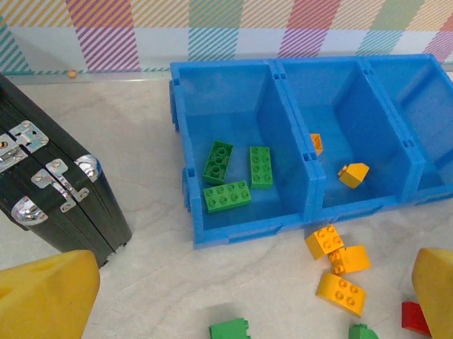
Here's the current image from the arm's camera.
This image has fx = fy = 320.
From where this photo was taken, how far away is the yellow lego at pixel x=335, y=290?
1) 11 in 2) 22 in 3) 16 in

3

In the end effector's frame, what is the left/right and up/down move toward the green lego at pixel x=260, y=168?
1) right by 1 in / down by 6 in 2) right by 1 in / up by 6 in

1

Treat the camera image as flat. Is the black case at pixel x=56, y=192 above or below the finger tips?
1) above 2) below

1

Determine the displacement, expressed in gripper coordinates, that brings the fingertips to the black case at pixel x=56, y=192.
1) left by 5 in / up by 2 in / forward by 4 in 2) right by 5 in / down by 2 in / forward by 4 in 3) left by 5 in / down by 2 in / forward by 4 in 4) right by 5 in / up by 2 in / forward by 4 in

3

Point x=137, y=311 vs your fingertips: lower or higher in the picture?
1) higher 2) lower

2

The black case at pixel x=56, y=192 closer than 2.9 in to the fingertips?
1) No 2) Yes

1

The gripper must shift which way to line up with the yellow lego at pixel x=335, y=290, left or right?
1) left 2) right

2

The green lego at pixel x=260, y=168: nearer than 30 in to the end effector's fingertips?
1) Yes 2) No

1

